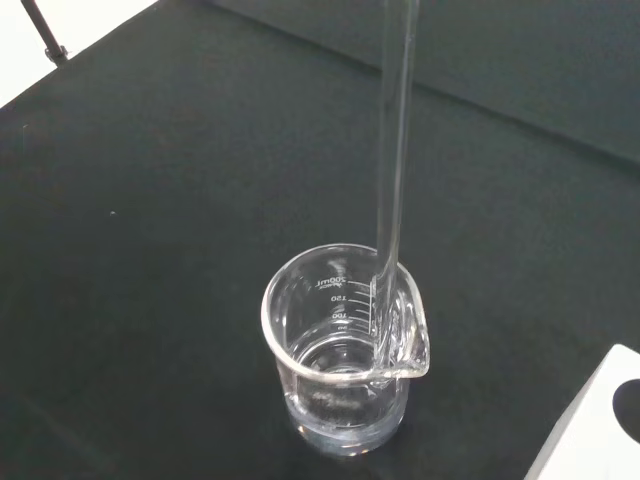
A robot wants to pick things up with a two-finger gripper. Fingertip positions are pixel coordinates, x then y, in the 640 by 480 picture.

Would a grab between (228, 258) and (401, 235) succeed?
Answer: No

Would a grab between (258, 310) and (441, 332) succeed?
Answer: Yes

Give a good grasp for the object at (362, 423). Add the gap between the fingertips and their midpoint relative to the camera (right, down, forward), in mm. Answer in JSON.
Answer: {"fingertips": [[246, 343], [444, 335]], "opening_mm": 89, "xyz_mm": [10, 44, 275]}

